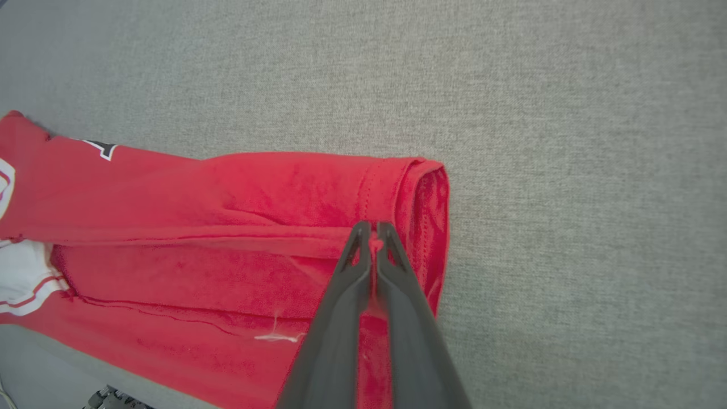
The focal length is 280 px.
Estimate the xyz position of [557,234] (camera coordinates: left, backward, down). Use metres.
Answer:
(-0.087, -0.121, 0.014)

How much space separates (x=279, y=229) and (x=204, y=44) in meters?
0.155

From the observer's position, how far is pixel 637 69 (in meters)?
0.120

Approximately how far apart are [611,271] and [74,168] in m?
0.342

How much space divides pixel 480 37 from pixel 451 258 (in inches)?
4.53

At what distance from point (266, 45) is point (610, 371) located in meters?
0.251

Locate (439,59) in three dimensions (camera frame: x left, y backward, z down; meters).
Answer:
(-0.042, -0.147, -0.076)

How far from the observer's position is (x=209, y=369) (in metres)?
0.166

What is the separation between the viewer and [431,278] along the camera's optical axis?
13.1cm

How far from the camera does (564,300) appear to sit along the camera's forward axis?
11.8 cm

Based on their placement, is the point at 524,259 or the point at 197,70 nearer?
the point at 524,259

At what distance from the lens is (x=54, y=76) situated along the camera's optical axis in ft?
0.847

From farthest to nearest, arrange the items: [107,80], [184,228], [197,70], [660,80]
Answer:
1. [107,80]
2. [197,70]
3. [184,228]
4. [660,80]

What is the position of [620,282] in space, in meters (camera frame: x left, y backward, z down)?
(-0.109, -0.113, 0.033)

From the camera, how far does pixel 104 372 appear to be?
0.207 metres

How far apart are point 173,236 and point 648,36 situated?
27.1 centimetres

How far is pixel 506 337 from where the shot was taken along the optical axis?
0.405 ft

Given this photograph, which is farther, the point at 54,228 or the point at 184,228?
the point at 54,228

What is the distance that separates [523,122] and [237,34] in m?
0.190

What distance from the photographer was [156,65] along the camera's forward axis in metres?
0.210

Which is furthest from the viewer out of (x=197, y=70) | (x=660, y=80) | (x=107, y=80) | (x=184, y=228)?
(x=107, y=80)

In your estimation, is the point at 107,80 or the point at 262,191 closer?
the point at 262,191

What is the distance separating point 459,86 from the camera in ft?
0.465
